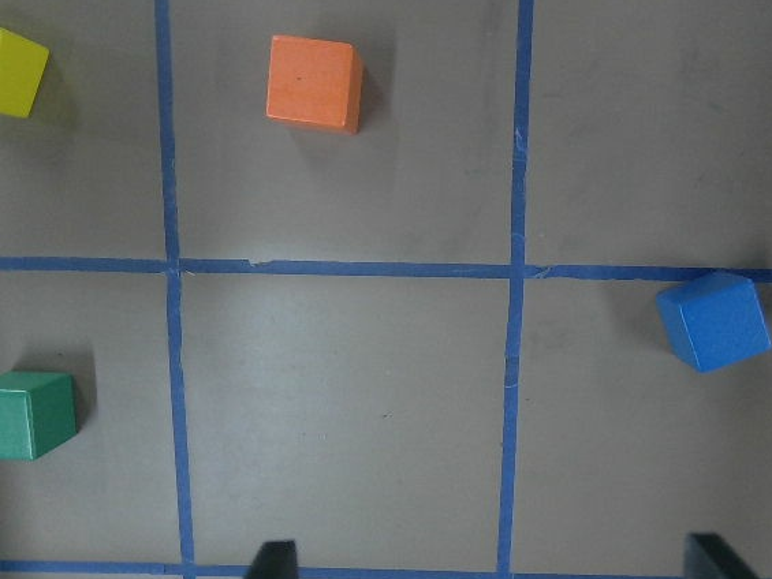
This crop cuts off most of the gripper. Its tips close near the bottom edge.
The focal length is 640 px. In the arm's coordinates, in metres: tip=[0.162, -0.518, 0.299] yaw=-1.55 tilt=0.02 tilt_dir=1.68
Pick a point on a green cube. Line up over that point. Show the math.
Green cube: pixel (37, 410)
Spot straight below the gripper: (464, 355)
Gap right in the image ≈ -0.291 m
Gap up in the image ≈ -0.025 m
Image right, in the arm's axes = (cos(yaw), sin(yaw)) = (cos(-1.55), sin(-1.55)) = (0.021, -1.000)
Image up, in the arm's axes = (-sin(yaw), cos(yaw)) = (1.000, 0.021)
Move = gap right * image right + gap up * image up = -0.291 * (0.021, -1.000) + (-0.025) * (1.000, 0.021) = (-0.031, 0.290) m
Goal = tip + move = (0.162, -0.518) + (-0.031, 0.290) = (0.131, -0.228) m
Length of the move = sqrt((-0.031)^2 + 0.290^2) = 0.292 m
Lined up before moving (within 0.02 m)? 0.292 >= 0.02, so no
